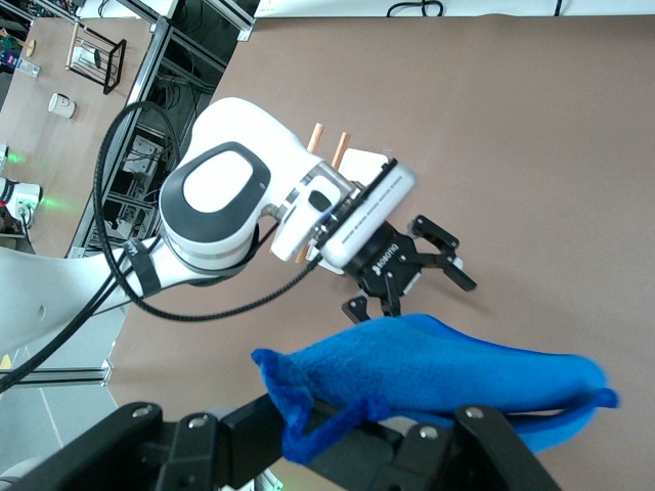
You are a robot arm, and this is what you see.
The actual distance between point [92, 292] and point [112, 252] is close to 5.2 cm.
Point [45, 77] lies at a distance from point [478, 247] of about 285.1 cm.
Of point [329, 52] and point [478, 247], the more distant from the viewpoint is point [329, 52].
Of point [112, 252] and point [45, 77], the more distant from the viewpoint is point [45, 77].
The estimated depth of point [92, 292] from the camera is 42.2 cm.
